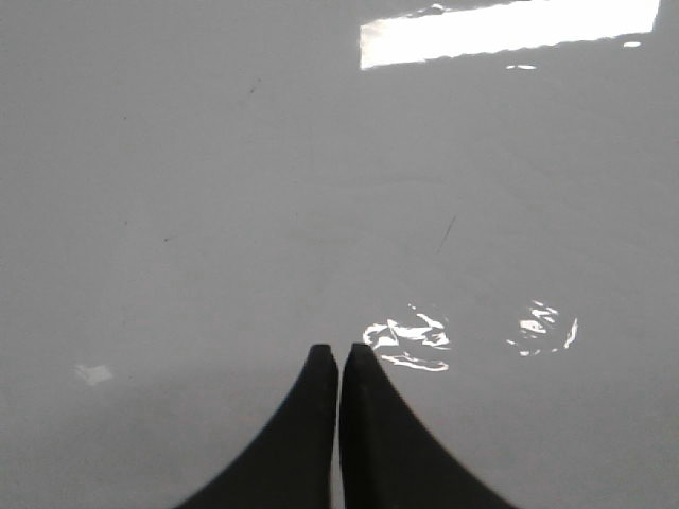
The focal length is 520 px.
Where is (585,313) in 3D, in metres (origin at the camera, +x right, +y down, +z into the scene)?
(0.088, 0.029, 0.191)

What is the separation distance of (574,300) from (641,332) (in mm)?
24

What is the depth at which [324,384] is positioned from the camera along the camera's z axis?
9.3 cm

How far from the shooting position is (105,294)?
0.633 ft

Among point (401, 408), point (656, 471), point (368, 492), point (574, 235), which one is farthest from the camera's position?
point (574, 235)

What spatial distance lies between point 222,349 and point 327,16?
5.72 inches

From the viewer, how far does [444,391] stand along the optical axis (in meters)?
0.18

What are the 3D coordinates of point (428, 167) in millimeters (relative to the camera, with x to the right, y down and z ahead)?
(35, -27, 210)

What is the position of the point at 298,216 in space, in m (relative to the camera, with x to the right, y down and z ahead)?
(-0.016, -0.006, 0.203)

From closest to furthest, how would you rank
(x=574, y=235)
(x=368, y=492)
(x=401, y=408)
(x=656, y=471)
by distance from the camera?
(x=368, y=492), (x=401, y=408), (x=656, y=471), (x=574, y=235)

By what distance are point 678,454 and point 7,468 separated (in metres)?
0.23

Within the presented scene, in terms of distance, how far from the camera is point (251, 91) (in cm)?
21.7

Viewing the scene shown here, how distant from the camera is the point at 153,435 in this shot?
179 millimetres

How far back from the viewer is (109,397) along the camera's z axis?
18.3 centimetres

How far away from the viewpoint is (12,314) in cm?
19.2

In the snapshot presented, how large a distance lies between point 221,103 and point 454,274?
0.12m

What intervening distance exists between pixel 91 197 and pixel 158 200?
25 millimetres

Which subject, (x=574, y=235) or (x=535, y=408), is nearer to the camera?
(x=535, y=408)

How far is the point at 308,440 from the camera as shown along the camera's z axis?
7.6cm

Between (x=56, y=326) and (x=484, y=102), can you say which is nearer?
(x=56, y=326)

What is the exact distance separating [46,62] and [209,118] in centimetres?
7.2

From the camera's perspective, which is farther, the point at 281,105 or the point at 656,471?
the point at 281,105

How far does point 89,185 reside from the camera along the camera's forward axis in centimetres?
20.4
